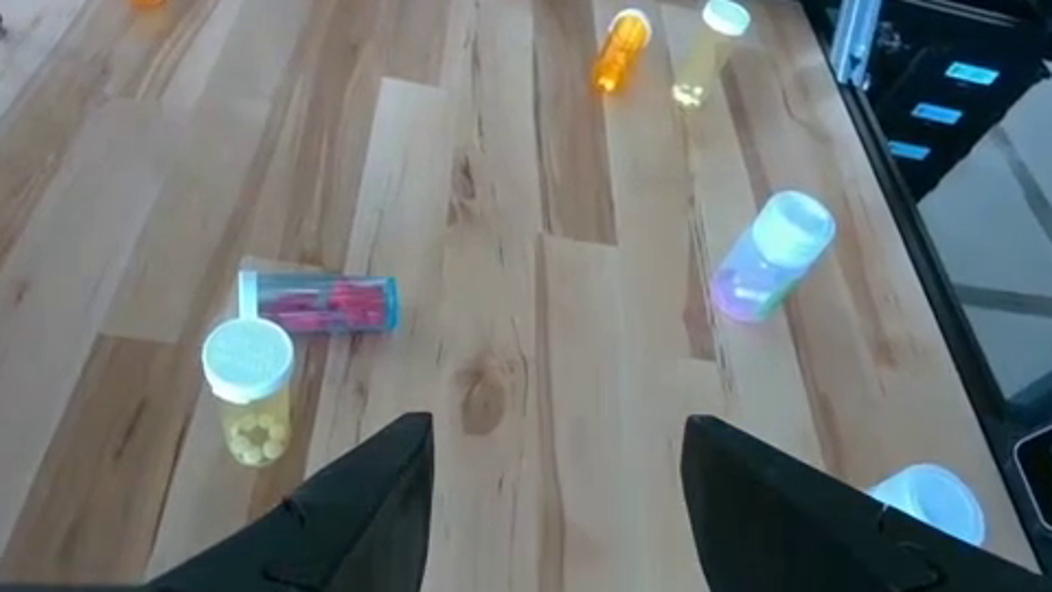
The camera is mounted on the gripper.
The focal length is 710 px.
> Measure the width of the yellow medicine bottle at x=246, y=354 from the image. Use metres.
0.022 metres
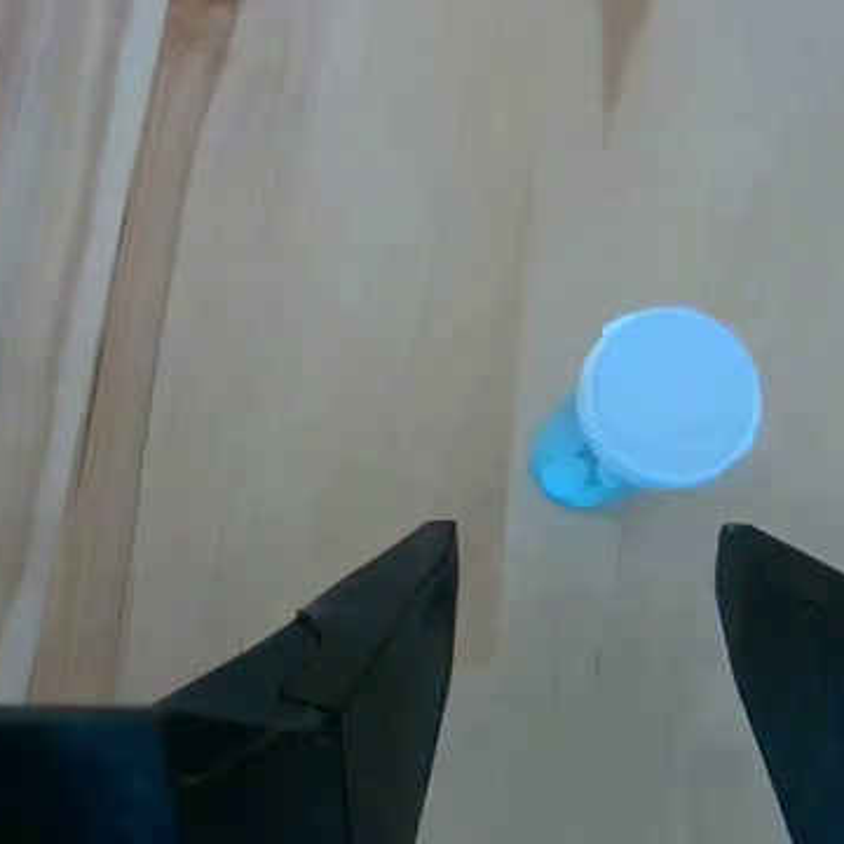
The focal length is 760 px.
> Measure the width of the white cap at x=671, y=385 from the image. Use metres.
0.027 metres
